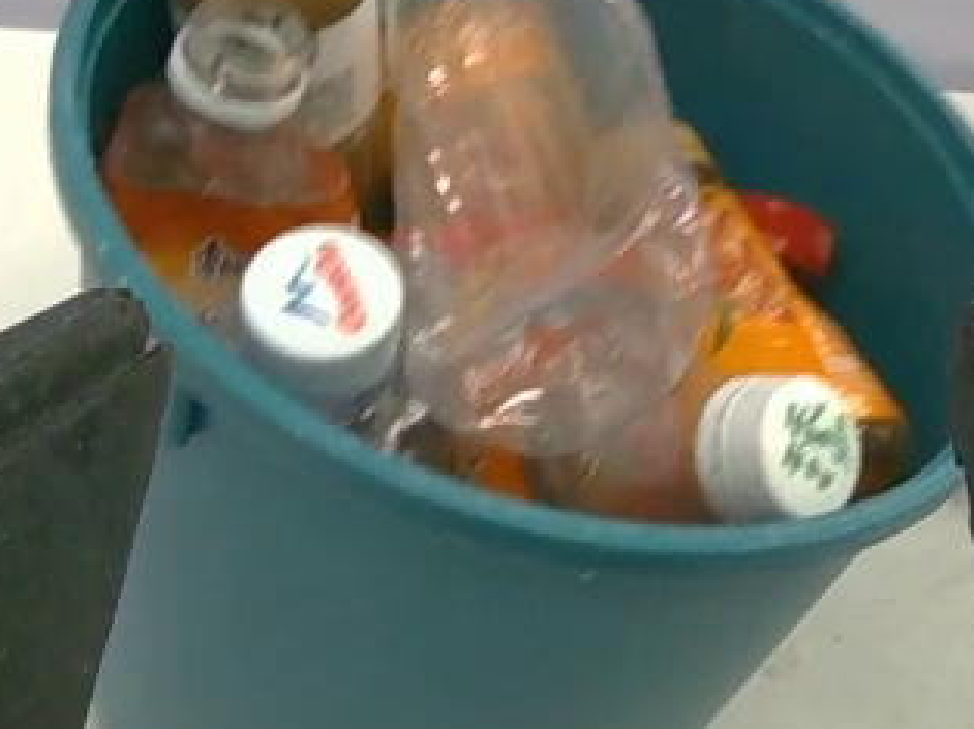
Q: To shift a zoomed-in viewing window from the bottle at [218, 175] over to the white cap at [777, 423], would the window move right or left?
A: Right.
Q: Which way do you tap the bottle at [218, 175], right or left in this view, to open the gap between it and the white cap at [777, 423]?
A: Left.
Q: Ranked by vertical place in the image, with rank 1 nearest the top edge, which of the bottle at [218, 175] or the white cap at [777, 423] has the lower-numbered rank?
A: The bottle.
